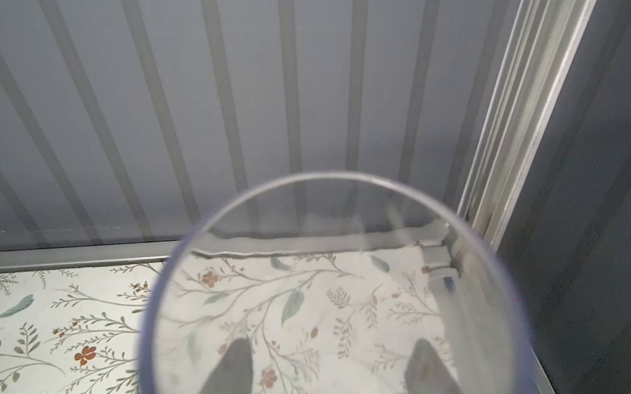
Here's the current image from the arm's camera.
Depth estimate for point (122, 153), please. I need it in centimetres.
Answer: 33.2 cm
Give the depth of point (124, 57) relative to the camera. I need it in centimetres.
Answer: 27.3 cm
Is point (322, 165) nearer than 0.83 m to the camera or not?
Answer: Yep
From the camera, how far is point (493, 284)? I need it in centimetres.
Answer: 7.1 cm
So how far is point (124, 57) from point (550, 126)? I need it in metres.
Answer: 0.352 m
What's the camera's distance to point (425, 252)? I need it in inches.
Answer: 3.6 in
